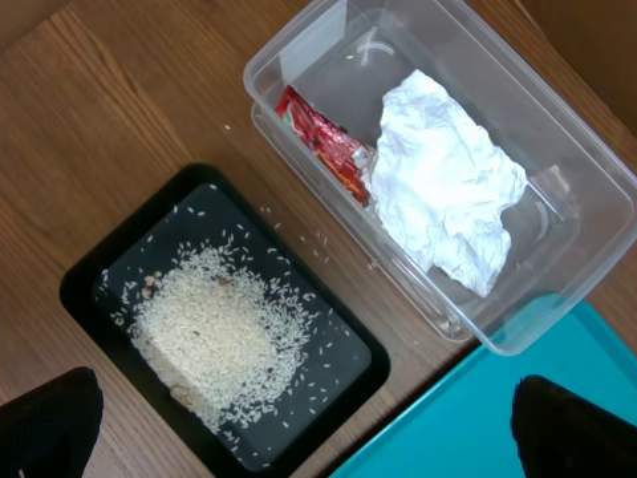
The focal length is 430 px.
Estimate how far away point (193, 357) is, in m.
0.421
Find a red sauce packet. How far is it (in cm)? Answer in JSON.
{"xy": [327, 140], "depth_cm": 42.8}
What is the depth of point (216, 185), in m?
0.439
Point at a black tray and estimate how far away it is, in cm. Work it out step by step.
Position in the image: (344, 372)
Endpoints: (123, 222), (325, 439)
Apparent size = sqrt((325 - 123)^2 + (439 - 222)^2) = 296 px
True size: about 28.8 cm
Distance = focal length * true size / apparent size = 430 * 28.8 / 296 = 41.8 cm
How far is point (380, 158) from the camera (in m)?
0.401
